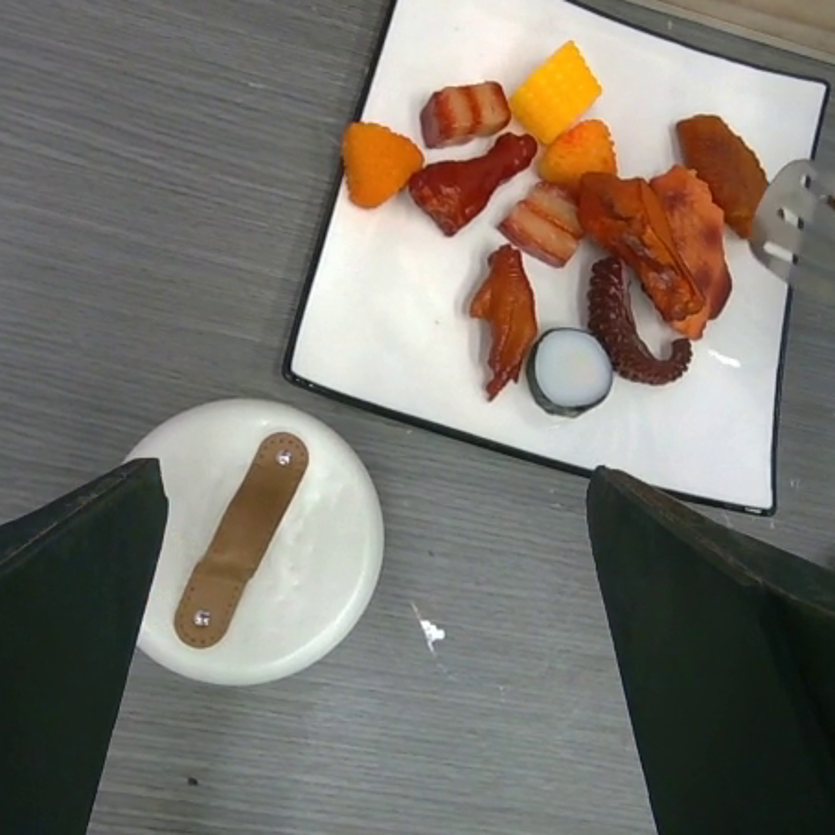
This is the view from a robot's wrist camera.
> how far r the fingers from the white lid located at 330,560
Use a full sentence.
The separation between the fingertips and the white lid located at 330,560 measures 12.8 centimetres.
